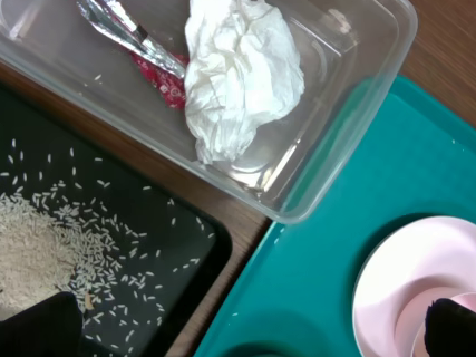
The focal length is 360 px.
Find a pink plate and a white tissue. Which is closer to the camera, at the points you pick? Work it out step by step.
Pink plate: pixel (440, 252), depth ~ 38.5 cm
White tissue: pixel (243, 76), depth ~ 29.4 cm
Compare the depths: 29.4 < 38.5
Closer: white tissue
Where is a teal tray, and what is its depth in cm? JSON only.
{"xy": [426, 169], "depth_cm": 38.5}
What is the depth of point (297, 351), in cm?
36.9
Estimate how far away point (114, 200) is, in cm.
32.5
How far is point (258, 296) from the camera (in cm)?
35.8
